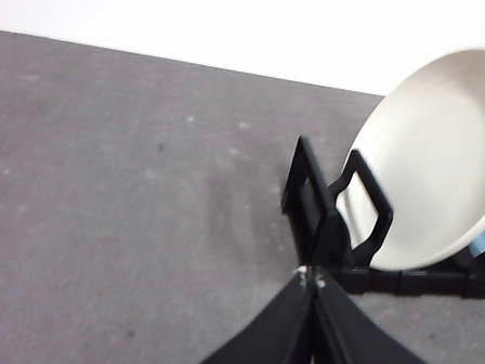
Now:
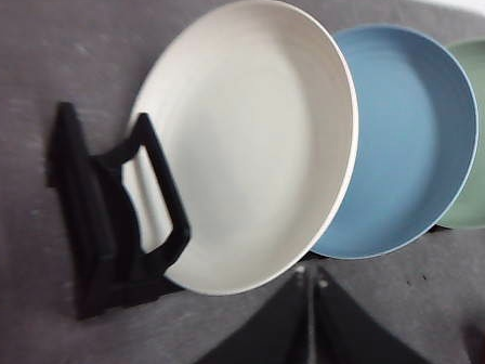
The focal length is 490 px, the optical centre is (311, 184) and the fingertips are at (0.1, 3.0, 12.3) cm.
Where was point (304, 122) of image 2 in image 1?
out of view
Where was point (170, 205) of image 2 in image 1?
[376, 201]
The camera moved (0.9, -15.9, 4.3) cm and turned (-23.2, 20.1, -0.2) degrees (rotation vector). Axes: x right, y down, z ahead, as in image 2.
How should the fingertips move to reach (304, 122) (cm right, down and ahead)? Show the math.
In image 1: out of view, so can't triangulate
Depth by eye ≈ 33.7 cm
Right of the camera = (x - centre x) · depth / focal length = (304 - 311) · 33.7 / 490 = -0.5 cm
Down from the camera = (y - centre y) · depth / focal length = (122 - 184) · 33.7 / 490 = -4.3 cm
Offset = (right, down, depth) - fingertips = (-0.5, -4.3, 33.7) - (0.1, 3.0, 12.3) = (-0.6, -7.3, 21.4) cm
Would the fingertips close on that exact spot? no
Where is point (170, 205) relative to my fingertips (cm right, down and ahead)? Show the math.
In image 1: (376, 201)
Lens distortion: small
Corrected for the turn = (376, 201) rotated by (23.2, -20.1, 0.2) degrees = (198, -10)
Disparity in y = -10 - 205 = -215 px
Pixels from centre = -10 - 184 = -194 px
Depth = (focal length · move down - pixels from centre · move ahead) / disparity = (490 · (-15.9) - (-194) · 4.3) / (-215) = (-7791 - (-834.2)) / (-215) = -6956.8 / (-215) = 32.4 cm
Right of the camera = (x - centre x) · depth / focal length = (170 - 311) · 32.4 / 490 = -9.3 cm
Down from the camera = (y - centre y) · depth / focal length = (205 - 184) · 32.4 / 490 = 1.4 cm
Offset = (right, down, depth) - fingertips = (-9.3, 1.4, 32.4) - (0.1, 3.0, 12.3) = (-9.4, -1.6, 20.1) cm
Would the fingertips close on that exact spot? no
